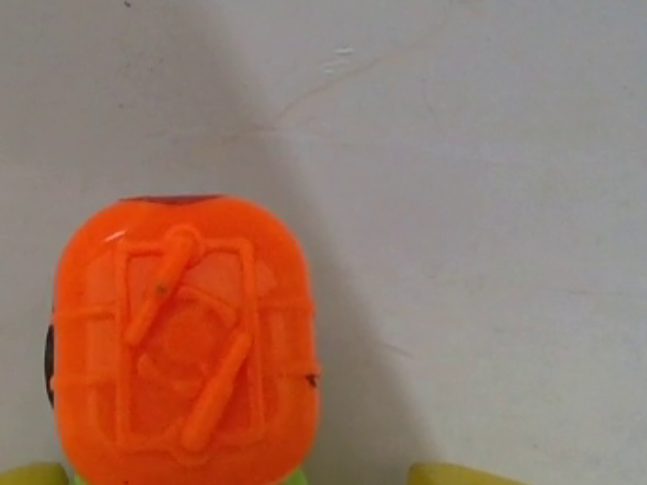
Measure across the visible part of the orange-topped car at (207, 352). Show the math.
Actual size ≈ 2.4 cm
Opposite edges: (54, 352), (313, 352)
Size in pixels = 313 − 54 = 259 px
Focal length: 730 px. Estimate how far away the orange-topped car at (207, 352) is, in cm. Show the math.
Depth = focal length × actual size / size in pixels = 730 × 2.4 / 259 = 6.8 cm
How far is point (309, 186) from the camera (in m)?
0.107
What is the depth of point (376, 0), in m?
0.114
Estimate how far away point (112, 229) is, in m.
0.070
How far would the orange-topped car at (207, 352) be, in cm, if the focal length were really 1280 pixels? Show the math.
Depth = focal length × actual size / size in pixels = 1280 × 2.4 / 259 = 11.9 cm
